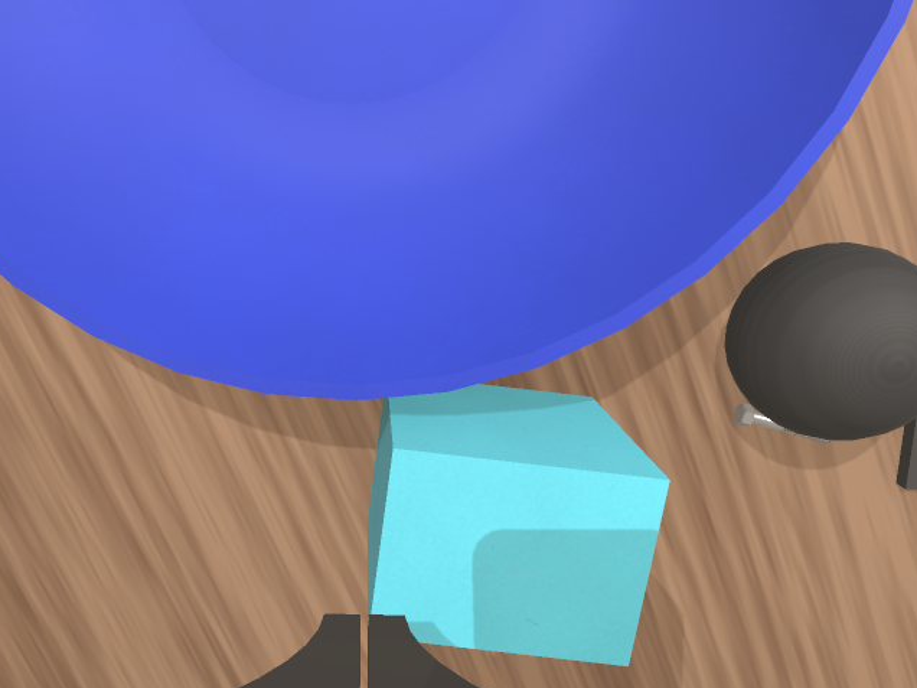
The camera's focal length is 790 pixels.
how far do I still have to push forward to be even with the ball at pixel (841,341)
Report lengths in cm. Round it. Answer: approx. 4 cm
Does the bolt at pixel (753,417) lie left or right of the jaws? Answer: right
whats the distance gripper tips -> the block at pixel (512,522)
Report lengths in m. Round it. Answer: approx. 0.04 m
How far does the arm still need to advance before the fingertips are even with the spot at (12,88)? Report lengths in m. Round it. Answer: approx. 0.05 m
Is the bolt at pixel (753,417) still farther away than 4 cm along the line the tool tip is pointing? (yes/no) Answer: yes
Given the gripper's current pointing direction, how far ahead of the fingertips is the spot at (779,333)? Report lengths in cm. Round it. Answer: approx. 4 cm
